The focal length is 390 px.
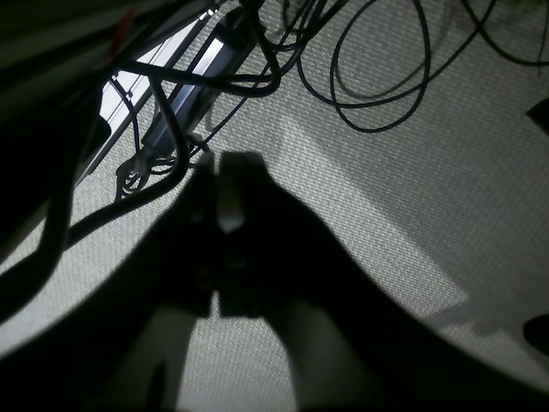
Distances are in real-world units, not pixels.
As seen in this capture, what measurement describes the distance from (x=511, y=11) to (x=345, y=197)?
35.5 cm

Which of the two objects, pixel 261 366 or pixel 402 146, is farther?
pixel 261 366

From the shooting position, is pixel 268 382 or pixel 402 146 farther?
pixel 268 382

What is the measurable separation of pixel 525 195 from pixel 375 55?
1.181ft

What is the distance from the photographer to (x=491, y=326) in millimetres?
876

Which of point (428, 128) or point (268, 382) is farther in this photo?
point (268, 382)

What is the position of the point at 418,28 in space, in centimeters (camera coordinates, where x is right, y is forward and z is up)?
(20.1, 56.1, 25.2)

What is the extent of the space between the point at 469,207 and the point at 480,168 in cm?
7.5

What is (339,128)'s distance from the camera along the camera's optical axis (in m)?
0.637

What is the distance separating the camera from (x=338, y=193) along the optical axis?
70.2 centimetres

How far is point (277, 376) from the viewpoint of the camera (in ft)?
3.145

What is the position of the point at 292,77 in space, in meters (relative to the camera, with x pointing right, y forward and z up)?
(0.027, 0.594, 0.196)

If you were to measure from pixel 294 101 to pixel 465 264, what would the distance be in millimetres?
461

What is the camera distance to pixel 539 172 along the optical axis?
2.214 ft

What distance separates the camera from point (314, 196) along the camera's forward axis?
0.707 m

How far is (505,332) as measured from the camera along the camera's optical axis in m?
0.883

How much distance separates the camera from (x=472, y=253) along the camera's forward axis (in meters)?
0.769

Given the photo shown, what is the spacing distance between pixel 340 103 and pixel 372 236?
0.265 meters

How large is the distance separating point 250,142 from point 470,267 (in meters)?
0.488

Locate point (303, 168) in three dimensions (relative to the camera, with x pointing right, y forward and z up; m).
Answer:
(0.048, 0.676, 0.065)

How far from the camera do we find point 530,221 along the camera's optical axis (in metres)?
0.725
